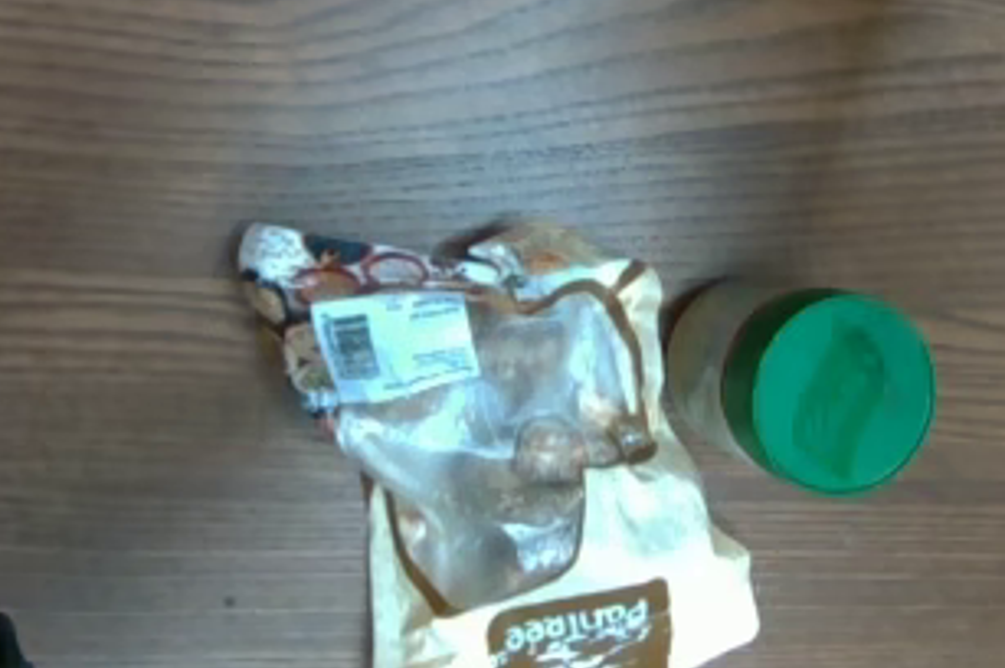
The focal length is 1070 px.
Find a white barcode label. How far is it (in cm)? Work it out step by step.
Pixel: (397, 338)
Endpoints: (324, 356), (470, 335)
Size in the image = sqrt((470 - 324)**2 + (356 - 335)**2) = 148 px
Actual size ~ 4.8 cm
Distance = focal length * actual size / size in the image = 1070 * 4.8 / 148 = 34.7 cm
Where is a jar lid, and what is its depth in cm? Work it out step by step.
Pixel: (826, 371)
Endpoints: (725, 394), (934, 394)
Size in the image = 934 - 725 = 209 px
Actual size ~ 6.9 cm
Distance = focal length * actual size / size in the image = 1070 * 6.9 / 209 = 35.3 cm
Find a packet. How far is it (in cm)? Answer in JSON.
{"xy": [558, 574], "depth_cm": 37.0}
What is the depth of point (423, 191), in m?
0.387
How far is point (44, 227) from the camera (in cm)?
35.7
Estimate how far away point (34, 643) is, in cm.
36.8
